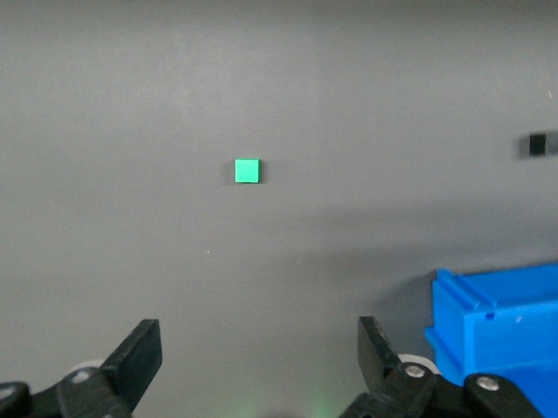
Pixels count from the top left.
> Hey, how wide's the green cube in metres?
0.036 meters
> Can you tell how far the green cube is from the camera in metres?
0.530 meters
